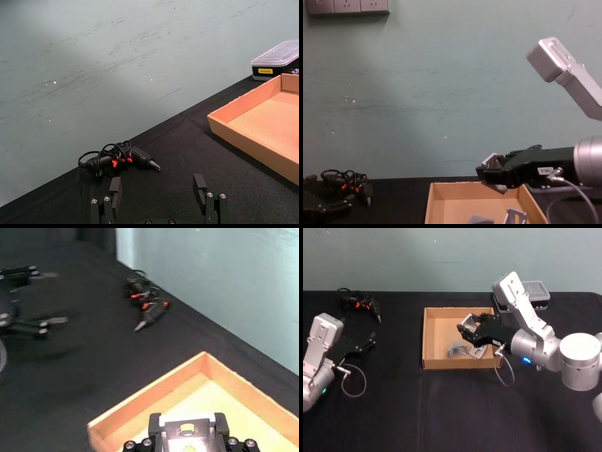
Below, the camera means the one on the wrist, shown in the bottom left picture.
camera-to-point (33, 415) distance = 32 cm
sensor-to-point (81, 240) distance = 83 cm
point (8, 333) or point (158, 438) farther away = Point (8, 333)
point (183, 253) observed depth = 88 cm
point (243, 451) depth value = 13 cm
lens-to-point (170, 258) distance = 94 cm
